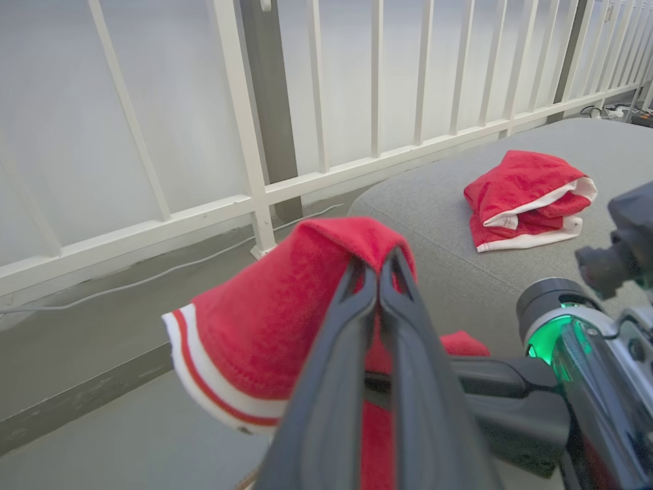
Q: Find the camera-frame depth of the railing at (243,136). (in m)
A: 0.743 metres
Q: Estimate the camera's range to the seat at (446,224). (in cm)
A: 51.6 centimetres
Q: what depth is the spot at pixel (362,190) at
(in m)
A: 1.249 metres
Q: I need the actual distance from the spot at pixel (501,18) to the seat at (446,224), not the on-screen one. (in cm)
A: 100.0 centimetres
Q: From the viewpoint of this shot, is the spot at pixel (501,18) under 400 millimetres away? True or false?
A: false
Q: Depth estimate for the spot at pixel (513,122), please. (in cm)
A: 130.3 centimetres
